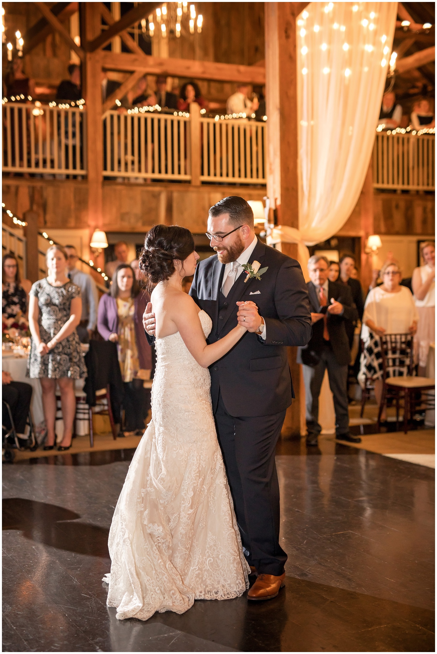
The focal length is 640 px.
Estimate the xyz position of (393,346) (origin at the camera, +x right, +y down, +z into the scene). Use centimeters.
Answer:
(175, 19, 645)

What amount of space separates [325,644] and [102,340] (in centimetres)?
388

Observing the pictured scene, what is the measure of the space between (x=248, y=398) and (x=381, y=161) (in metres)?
10.3

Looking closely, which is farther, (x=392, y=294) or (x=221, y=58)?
(x=221, y=58)

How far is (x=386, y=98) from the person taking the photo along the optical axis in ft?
37.5

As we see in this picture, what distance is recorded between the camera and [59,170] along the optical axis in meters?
9.43

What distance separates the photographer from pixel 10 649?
2.39 metres

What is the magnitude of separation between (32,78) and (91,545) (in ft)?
35.1

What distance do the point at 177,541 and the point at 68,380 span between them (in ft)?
10.1

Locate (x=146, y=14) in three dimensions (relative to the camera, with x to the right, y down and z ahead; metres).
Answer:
(-0.95, -4.13, 8.54)

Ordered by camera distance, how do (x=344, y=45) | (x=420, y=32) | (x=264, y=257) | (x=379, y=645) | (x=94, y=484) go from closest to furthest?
(x=379, y=645) < (x=264, y=257) < (x=94, y=484) < (x=344, y=45) < (x=420, y=32)

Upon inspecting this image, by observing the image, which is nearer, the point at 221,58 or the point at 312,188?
the point at 312,188

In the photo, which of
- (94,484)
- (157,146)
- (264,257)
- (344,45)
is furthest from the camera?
(157,146)

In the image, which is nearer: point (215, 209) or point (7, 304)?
point (215, 209)

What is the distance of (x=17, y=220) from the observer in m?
8.34

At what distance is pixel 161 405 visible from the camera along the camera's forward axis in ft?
9.19

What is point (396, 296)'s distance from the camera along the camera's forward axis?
6426 mm

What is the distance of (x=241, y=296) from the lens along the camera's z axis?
284cm

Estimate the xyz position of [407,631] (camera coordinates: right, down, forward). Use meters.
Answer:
(0.72, 1.17, 2.47)

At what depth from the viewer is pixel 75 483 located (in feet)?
15.0

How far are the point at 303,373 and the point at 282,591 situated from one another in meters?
3.08

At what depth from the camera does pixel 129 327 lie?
5.85 meters

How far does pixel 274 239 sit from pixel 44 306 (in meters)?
2.09
